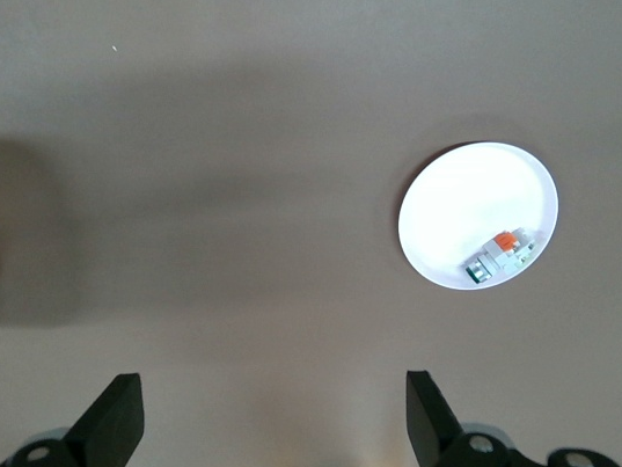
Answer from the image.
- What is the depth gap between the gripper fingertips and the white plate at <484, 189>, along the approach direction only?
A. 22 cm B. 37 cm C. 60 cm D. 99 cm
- B
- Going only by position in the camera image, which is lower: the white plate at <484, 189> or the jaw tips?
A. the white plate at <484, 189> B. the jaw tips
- B
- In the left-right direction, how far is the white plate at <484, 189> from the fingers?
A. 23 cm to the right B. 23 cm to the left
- A
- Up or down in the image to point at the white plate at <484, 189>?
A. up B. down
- A
